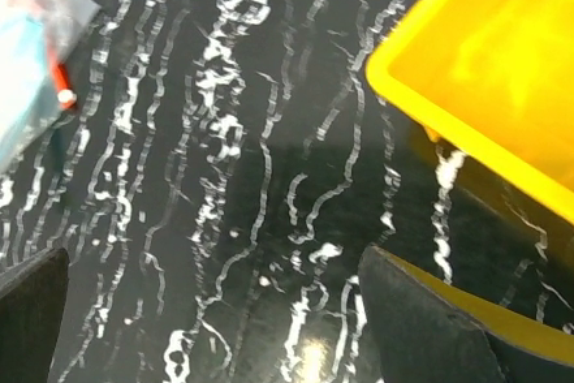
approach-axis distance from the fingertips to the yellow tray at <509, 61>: 20.7 cm
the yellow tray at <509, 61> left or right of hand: right
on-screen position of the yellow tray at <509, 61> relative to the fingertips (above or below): above
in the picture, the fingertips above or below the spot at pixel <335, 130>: below
